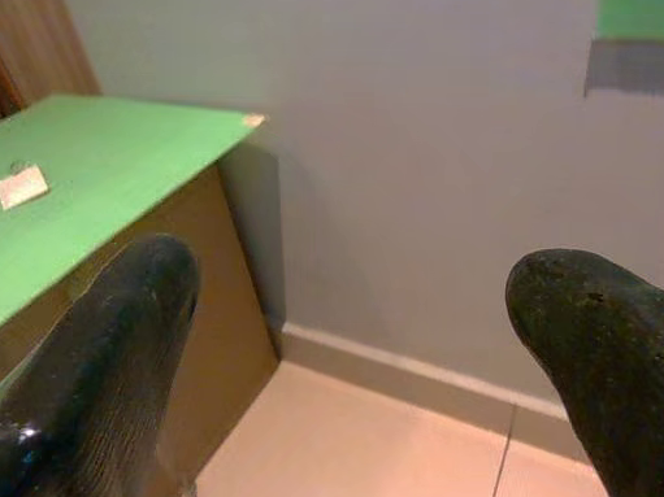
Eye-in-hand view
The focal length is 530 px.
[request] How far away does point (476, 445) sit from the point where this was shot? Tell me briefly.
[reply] The camera is 82.1 cm from point (476, 445).
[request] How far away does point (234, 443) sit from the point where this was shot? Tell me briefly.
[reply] The camera is 87.0 cm from point (234, 443).
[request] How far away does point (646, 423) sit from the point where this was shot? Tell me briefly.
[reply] The camera is 6.9 cm from point (646, 423).
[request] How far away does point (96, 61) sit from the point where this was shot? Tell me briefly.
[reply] The camera is 76.9 cm from point (96, 61).
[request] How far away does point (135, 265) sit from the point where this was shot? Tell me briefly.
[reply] The camera is 8.5 cm from point (135, 265).
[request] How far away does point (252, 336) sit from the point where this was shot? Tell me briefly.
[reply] The camera is 87.8 cm from point (252, 336).
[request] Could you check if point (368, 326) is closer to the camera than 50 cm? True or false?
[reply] False.
